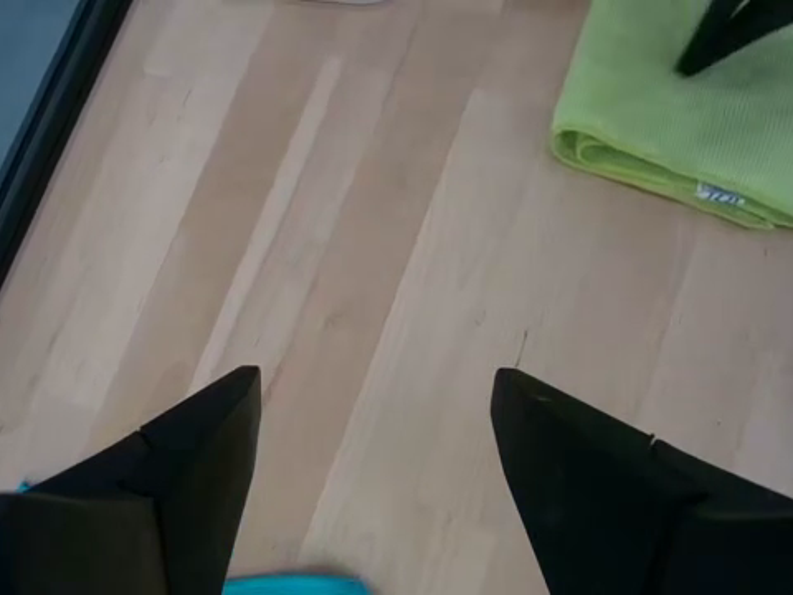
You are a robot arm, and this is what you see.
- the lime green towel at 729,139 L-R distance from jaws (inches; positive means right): 8.1
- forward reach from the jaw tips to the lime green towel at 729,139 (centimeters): 20.5
